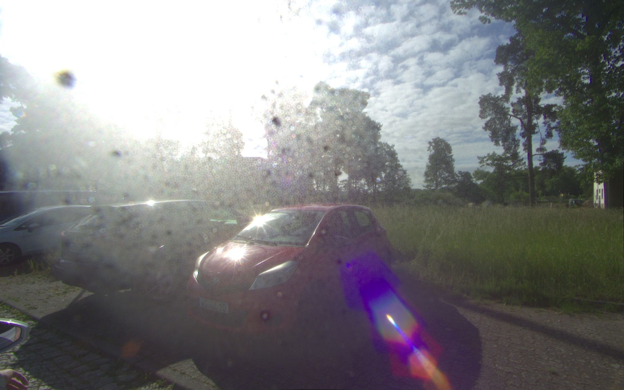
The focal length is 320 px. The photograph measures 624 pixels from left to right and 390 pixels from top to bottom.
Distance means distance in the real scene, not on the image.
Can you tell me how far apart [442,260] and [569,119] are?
27402 mm

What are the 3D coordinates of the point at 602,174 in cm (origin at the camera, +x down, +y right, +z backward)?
(-173, 1943, -2136)

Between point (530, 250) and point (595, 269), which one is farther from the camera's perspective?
point (530, 250)

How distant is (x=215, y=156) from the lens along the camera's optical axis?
72891 millimetres

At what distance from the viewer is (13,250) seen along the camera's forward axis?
8.32m

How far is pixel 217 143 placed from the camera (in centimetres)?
7111

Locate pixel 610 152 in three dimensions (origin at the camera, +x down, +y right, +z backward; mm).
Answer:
(-3146, 20309, -21765)

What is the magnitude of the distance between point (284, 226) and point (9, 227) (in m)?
7.84

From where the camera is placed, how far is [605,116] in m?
20.0

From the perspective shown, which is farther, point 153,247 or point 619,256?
point 619,256

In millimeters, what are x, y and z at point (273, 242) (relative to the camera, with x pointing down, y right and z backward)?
(506, -496, -4062)

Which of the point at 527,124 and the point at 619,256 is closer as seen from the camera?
the point at 619,256

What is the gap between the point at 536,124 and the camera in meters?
38.8

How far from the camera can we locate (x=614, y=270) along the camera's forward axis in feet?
17.0

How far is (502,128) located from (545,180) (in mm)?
9363

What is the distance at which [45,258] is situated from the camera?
25.7ft

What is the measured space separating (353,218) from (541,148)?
138 feet

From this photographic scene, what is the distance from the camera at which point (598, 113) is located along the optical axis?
20676 millimetres

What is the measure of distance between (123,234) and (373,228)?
3852mm

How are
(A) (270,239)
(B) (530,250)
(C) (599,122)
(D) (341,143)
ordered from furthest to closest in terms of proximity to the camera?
(D) (341,143) > (C) (599,122) > (B) (530,250) > (A) (270,239)

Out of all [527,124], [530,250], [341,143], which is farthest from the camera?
[341,143]

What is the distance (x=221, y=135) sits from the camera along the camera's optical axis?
70223mm

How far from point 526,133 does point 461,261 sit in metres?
38.9
